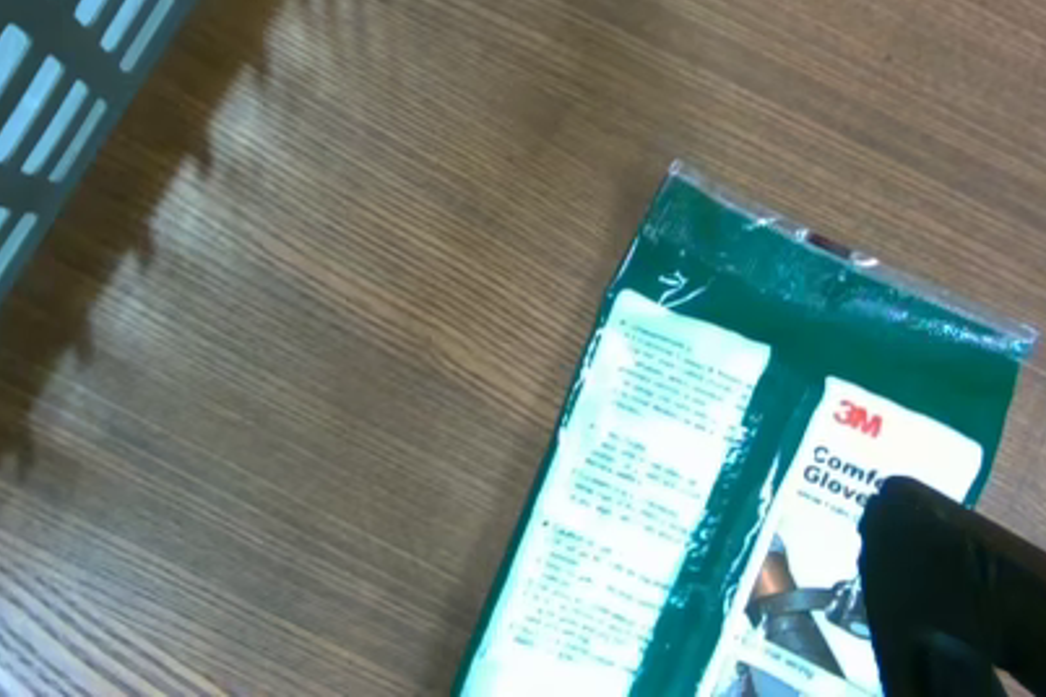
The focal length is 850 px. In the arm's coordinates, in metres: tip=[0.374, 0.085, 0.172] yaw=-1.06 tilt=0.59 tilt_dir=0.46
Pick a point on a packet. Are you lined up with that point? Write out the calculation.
Packet: at (789, 375)
Spot straight below the gripper: (408, 409)
Offset right in the image ≈ 0.121 m
Offset up in the image ≈ 0.012 m
Image right, in the arm's axes = (cos(yaw), sin(yaw)) = (cos(-1.06), sin(-1.06)) = (0.489, -0.872)
Image up, in the arm's axes = (-sin(yaw), cos(yaw)) = (0.872, 0.489)
Move = offset right × image right + offset up × image up = 0.121 × (0.489, -0.872) + 0.012 × (0.872, 0.489) = (0.070, -0.100) m
Target = tip + move = (0.374, 0.085) + (0.070, -0.100) = (0.444, -0.015) m
Length of the move = √(0.070² + (-0.100)²) = 0.122 m
Lined up (within 0.02 m)? 0.122 ≥ 0.02, so no
